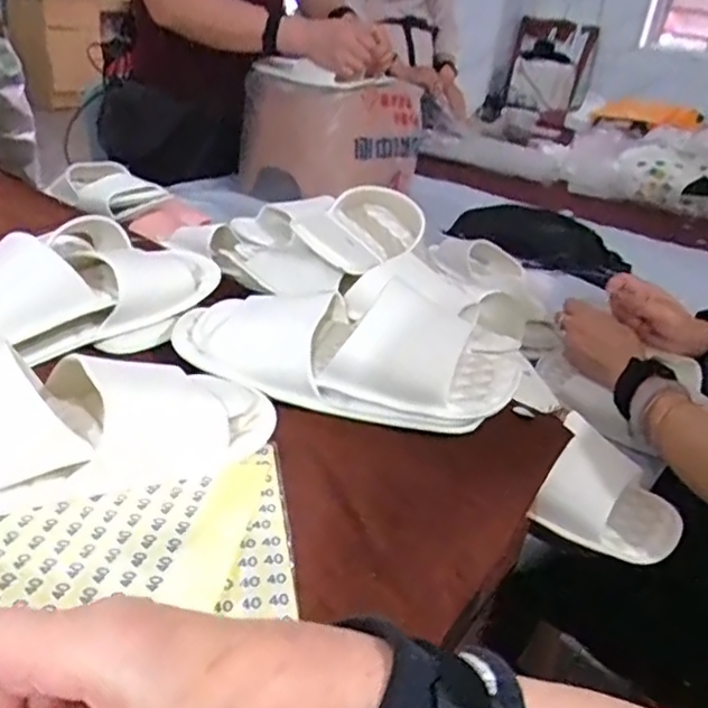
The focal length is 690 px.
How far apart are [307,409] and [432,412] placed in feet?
0.309

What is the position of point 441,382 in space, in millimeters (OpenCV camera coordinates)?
(64, 21, 496)

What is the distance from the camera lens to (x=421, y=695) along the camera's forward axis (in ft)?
0.820

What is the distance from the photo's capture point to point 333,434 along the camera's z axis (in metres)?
0.485

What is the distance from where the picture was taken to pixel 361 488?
437 mm

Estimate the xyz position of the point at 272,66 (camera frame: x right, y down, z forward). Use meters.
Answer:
(-0.163, -0.576, 1.379)

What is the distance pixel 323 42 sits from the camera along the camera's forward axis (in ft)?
3.982

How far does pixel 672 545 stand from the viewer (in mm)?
594

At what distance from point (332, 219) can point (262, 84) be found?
705 mm

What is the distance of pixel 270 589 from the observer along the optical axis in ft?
1.157

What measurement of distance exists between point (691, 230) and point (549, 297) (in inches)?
36.55

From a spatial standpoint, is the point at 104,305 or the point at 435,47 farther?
the point at 435,47

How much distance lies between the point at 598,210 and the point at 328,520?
1788 mm

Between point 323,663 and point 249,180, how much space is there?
4.327 feet

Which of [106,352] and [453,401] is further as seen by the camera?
[106,352]

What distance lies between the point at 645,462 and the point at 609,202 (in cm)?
141.1

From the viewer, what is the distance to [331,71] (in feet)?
4.024

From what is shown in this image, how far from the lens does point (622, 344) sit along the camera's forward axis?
805mm

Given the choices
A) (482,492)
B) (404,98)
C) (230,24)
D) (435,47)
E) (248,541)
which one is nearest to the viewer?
(248,541)

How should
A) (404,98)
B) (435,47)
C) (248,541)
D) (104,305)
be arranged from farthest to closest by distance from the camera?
(435,47) > (404,98) > (104,305) > (248,541)

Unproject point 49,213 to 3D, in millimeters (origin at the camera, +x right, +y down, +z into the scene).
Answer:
(-370, -171, 835)

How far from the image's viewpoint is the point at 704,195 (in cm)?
182.5
